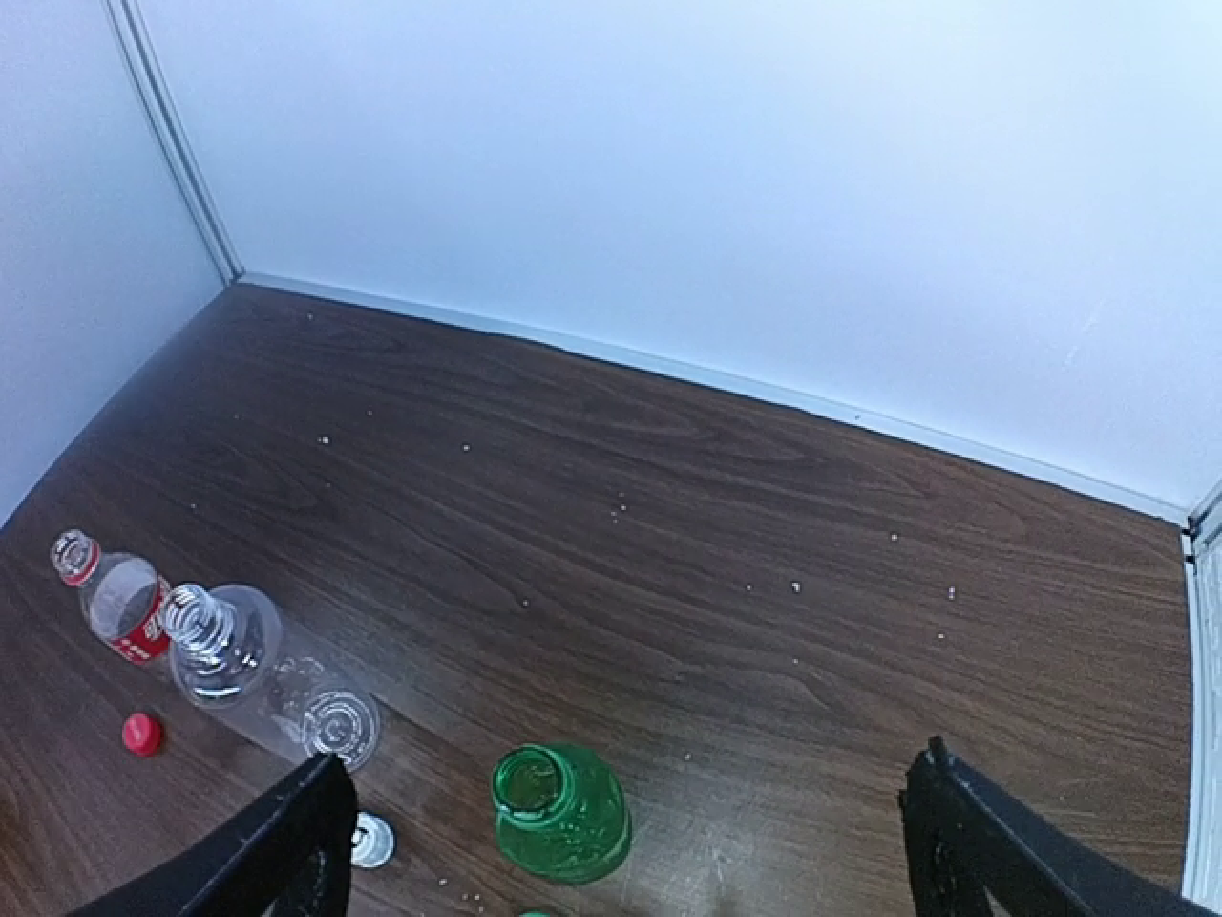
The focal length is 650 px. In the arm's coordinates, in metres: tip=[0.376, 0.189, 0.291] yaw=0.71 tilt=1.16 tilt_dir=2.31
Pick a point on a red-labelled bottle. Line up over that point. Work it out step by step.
Red-labelled bottle: pixel (121, 591)
Going straight down, the gripper lands at: (663, 899)
Gap right in the picture ≈ -0.316 m
Gap up in the picture ≈ 0.124 m
Picture right, in the arm's axes = (cos(yaw), sin(yaw)) = (cos(0.71), sin(0.71)) = (0.758, 0.652)
Picture up, in the arm's axes = (-sin(yaw), cos(yaw)) = (-0.652, 0.758)
Move = gap right × picture right + gap up × picture up = -0.316 × (0.758, 0.652) + 0.124 × (-0.652, 0.758) = (-0.320, -0.112) m
New position = tip + move = (0.376, 0.189) + (-0.320, -0.112) = (0.056, 0.077) m
Distance to move = √((-0.320)² + (-0.112)²) = 0.339 m
Lined up before moving (within 0.02 m)? 0.339 ≥ 0.02, so no
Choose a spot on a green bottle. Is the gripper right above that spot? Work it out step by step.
Green bottle: pixel (562, 810)
Going straight down, the gripper lands at: (663, 899)
Gap right in the picture ≈ -0.032 m
Gap up in the picture ≈ 0.024 m
Picture right, in the arm's axes = (cos(yaw), sin(yaw)) = (cos(0.71), sin(0.71)) = (0.758, 0.652)
Picture up, in the arm's axes = (-sin(yaw), cos(yaw)) = (-0.652, 0.758)
Move = gap right × picture right + gap up × picture up = -0.032 × (0.758, 0.652) + 0.024 × (-0.652, 0.758) = (-0.040, -0.003) m
New position = tip + move = (0.376, 0.189) + (-0.040, -0.003) = (0.336, 0.186) m
Distance to move = √((-0.040)² + (-0.003)²) = 0.040 m
Lined up (within 0.02 m)? 0.040 ≥ 0.02, so no
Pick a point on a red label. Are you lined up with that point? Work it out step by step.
Red label: pixel (146, 640)
Going straight down, the gripper lands at: (663, 899)
Gap right in the picture ≈ -0.317 m
Gap up in the picture ≈ 0.110 m
Picture right, in the arm's axes = (cos(yaw), sin(yaw)) = (cos(0.71), sin(0.71)) = (0.758, 0.652)
Picture up, in the arm's axes = (-sin(yaw), cos(yaw)) = (-0.652, 0.758)
Move = gap right × picture right + gap up × picture up = -0.317 × (0.758, 0.652) + 0.110 × (-0.652, 0.758) = (-0.312, -0.123) m
New position = tip + move = (0.376, 0.189) + (-0.312, -0.123) = (0.064, 0.066) m
Distance to move = √((-0.312)² + (-0.123)²) = 0.335 m
Lined up (within 0.02 m)? 0.335 ≥ 0.02, so no
